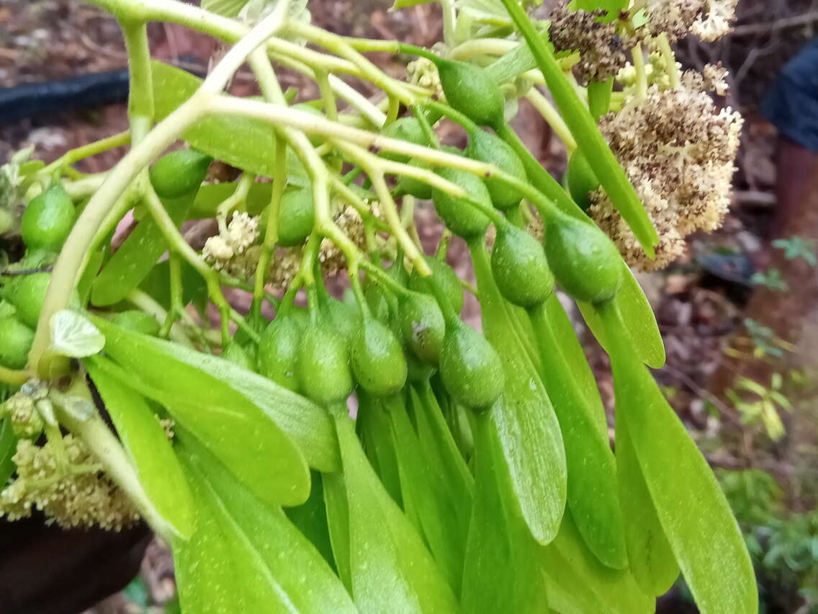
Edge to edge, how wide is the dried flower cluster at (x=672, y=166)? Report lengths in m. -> Roughly 0.03 m.
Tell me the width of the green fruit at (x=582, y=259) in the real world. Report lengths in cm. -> Roughly 1 cm.
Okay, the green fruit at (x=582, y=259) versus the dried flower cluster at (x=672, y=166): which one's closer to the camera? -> The green fruit.
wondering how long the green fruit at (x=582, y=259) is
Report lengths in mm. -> Roughly 18 mm.
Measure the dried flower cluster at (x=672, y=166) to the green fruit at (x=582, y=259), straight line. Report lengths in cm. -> Roughly 4 cm.
